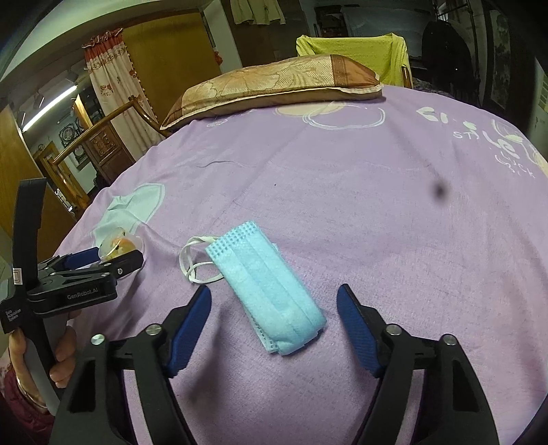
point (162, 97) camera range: 144.0 cm
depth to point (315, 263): 14.1 cm
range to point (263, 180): 21.9 cm
